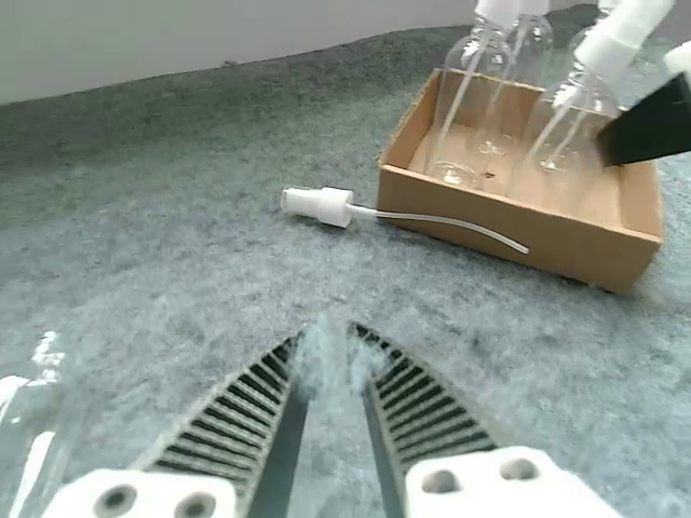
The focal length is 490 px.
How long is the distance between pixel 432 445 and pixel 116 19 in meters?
0.426

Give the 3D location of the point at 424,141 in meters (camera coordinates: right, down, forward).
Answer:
(0.062, -0.090, 0.380)

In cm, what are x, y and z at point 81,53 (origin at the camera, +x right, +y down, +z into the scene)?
(-21.4, -16.6, 39.5)

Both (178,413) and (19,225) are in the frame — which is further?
(19,225)

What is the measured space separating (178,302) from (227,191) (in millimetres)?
97

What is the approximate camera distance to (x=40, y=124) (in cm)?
37.1

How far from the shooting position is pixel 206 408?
98 millimetres

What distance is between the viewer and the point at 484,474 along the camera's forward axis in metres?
0.076

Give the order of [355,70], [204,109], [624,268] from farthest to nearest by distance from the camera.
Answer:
[355,70], [204,109], [624,268]

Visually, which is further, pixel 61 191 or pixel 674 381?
pixel 61 191

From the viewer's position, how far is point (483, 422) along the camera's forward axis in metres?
0.091

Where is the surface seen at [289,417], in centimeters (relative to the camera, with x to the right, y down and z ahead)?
(-1.2, 3.5, 10.6)

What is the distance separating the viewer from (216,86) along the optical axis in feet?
1.399

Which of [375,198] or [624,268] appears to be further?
[375,198]

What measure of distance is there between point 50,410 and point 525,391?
214 millimetres

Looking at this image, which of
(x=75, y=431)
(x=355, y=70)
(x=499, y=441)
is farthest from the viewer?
(x=355, y=70)

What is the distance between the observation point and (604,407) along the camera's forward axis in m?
0.227

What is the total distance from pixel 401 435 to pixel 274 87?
1.285 ft

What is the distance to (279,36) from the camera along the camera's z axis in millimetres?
466

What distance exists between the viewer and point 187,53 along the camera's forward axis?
0.435 meters

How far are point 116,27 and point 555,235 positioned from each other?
37.0 cm

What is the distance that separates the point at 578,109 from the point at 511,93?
0.461ft

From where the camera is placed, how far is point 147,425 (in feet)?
0.688
